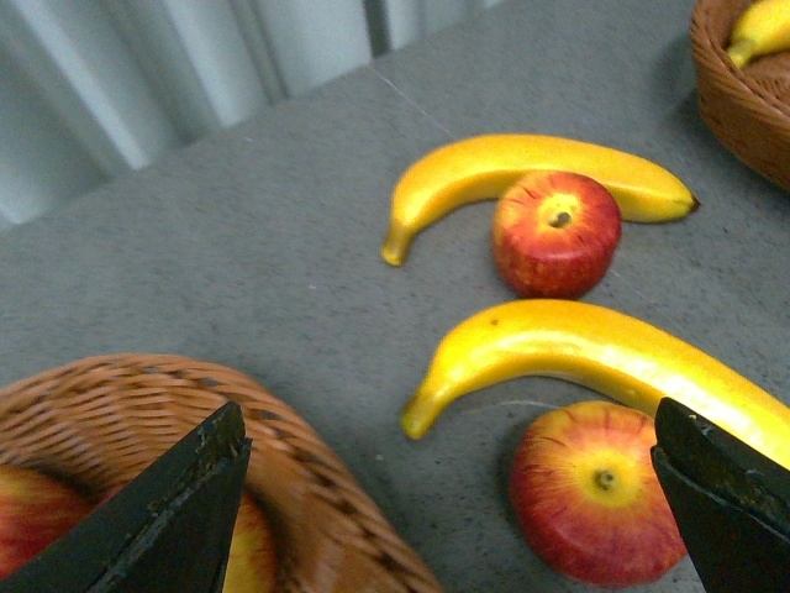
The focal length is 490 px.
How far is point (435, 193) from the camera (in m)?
0.320
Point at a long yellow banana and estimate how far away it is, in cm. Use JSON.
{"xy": [588, 345], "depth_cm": 23.7}
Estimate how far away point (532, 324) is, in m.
0.246
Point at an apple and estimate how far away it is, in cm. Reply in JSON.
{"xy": [558, 221], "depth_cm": 25.4}
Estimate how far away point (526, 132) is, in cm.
38.0
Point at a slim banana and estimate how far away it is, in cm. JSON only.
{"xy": [760, 31], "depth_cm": 35.1}
